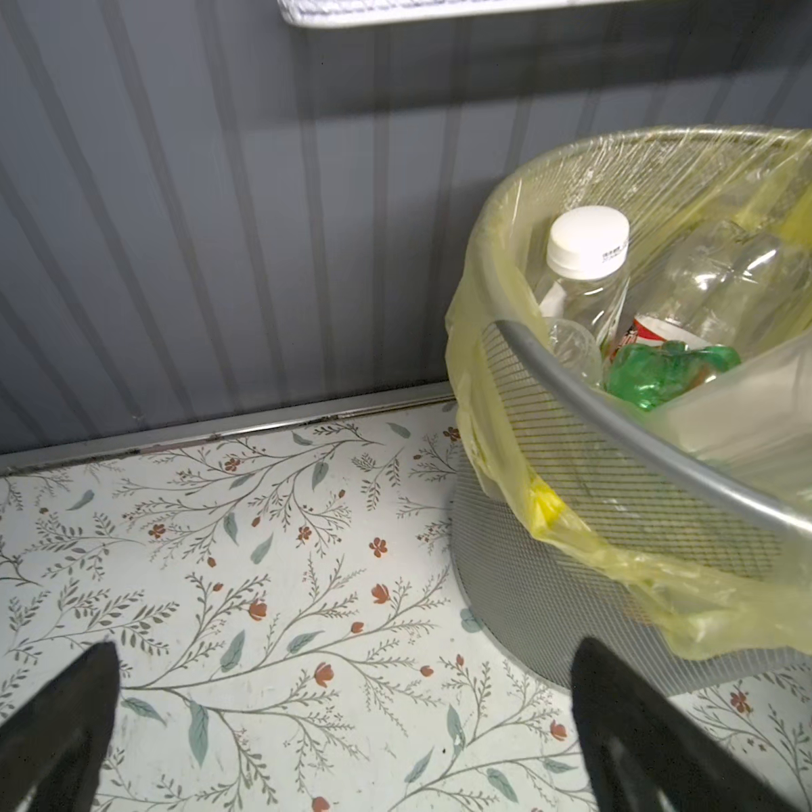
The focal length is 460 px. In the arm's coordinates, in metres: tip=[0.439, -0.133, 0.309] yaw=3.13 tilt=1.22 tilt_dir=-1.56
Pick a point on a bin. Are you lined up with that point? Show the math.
Bin: pixel (606, 484)
Spot straight below the gripper: (363, 796)
Error right in the picture ~ 0.093 m
Error up in the picture ~ 0.064 m
Picture right, in the arm's axes = (cos(yaw), sin(yaw)) = (cos(3.13), sin(3.13)) = (-1.000, 0.012)
Picture up, in the arm's axes = (-sin(yaw), cos(yaw)) = (-0.012, -1.000)
Move = error right * picture right + error up * picture up = 0.093 * (-1.000, 0.012) + 0.064 * (-0.012, -1.000) = (-0.094, -0.063) m
Goal = tip + move = (0.439, -0.133) + (-0.094, -0.063) = (0.345, -0.196) m
Distance to move = sqrt((-0.094)**2 + (-0.063)**2) = 0.113 m
Lined up (within 0.02 m)? 0.113 >= 0.02, so no
